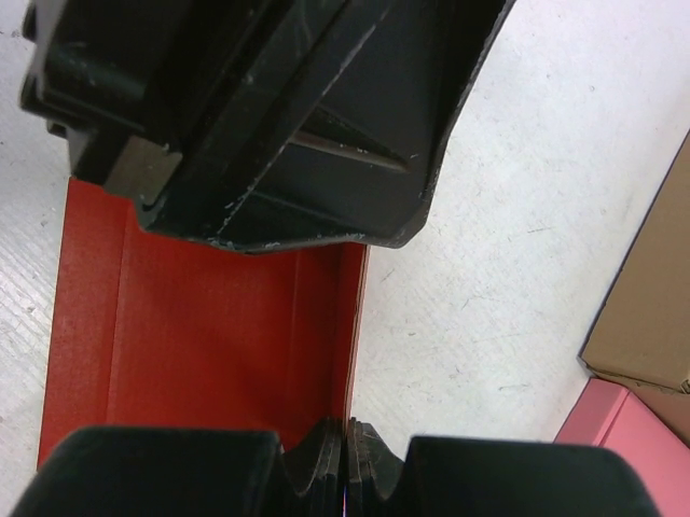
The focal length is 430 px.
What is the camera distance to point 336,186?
0.285 feet

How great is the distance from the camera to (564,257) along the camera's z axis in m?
0.263

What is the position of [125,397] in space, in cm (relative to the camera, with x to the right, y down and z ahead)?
(-9.3, 6.0, 17.9)

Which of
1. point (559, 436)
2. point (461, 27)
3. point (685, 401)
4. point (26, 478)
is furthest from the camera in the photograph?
point (559, 436)

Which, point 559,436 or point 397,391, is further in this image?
point 559,436

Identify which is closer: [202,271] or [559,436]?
[202,271]

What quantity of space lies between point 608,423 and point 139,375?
0.817ft

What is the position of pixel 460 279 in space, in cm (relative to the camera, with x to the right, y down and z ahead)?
(6.6, 1.3, 23.8)

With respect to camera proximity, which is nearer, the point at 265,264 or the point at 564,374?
the point at 265,264

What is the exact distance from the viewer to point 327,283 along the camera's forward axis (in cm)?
20.8

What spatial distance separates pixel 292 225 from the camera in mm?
85

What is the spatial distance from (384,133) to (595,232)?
0.802 ft

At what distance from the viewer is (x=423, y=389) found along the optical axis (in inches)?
9.01

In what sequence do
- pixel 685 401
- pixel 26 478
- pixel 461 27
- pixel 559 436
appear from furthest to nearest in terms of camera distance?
pixel 559 436 > pixel 685 401 > pixel 26 478 > pixel 461 27

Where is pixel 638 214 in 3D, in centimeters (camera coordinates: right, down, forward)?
(20.1, -2.9, 28.4)

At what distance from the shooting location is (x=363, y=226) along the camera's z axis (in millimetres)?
102

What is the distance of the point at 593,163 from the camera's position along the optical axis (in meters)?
0.272

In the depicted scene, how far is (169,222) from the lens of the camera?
0.199 ft

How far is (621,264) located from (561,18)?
163 millimetres

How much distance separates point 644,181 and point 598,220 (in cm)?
5.1

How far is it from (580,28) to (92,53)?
0.316 meters

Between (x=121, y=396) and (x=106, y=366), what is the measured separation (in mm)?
14

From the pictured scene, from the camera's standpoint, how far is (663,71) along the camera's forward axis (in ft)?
0.970
